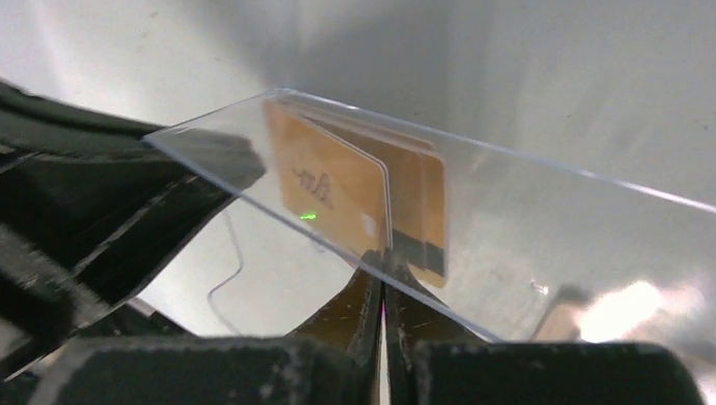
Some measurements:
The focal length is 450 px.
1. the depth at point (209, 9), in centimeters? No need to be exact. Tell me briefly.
Measured from the camera, point (209, 9) is 19 cm away.
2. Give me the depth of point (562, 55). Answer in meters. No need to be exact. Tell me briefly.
Along the camera's viewing axis, point (562, 55) is 0.13 m out.
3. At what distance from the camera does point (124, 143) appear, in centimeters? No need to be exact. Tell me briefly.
Point (124, 143) lies at roughly 15 cm from the camera.
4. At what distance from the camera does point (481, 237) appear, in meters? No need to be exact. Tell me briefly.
Looking through the camera, point (481, 237) is about 0.19 m away.
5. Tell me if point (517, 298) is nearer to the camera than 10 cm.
No.
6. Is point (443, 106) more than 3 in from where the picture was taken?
Yes.
